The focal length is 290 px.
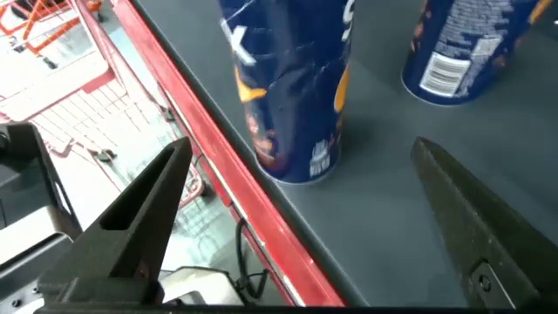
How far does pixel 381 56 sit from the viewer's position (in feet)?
0.90

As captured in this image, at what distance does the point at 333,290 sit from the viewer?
16.9 cm

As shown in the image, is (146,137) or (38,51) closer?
(146,137)

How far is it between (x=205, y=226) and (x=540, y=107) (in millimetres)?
1112

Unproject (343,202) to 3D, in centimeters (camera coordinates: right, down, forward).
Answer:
(4.5, 3.1, 19.8)

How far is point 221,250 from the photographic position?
3.645 ft

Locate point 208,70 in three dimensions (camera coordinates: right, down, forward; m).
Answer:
(-0.070, -0.089, 0.289)

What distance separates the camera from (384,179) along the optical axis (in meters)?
0.20

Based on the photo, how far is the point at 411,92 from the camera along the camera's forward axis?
0.802ft

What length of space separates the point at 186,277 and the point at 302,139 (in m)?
0.86

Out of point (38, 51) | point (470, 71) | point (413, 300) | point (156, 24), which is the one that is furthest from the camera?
point (38, 51)

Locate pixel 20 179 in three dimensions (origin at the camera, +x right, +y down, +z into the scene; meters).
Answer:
(-0.394, 0.032, 0.437)

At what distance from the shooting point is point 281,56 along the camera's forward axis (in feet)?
0.38

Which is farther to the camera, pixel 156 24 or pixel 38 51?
pixel 38 51

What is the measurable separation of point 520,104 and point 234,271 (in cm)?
103.2

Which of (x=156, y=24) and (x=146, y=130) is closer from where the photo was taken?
(x=156, y=24)

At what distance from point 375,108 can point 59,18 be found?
2416mm

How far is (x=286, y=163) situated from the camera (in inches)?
7.09

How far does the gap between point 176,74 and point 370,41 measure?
0.20 meters

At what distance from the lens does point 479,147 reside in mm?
212

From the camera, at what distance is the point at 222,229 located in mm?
1144

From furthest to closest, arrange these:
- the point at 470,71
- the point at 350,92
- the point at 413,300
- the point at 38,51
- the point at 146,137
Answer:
the point at 38,51
the point at 146,137
the point at 350,92
the point at 470,71
the point at 413,300

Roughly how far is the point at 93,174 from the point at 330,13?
152.3 centimetres
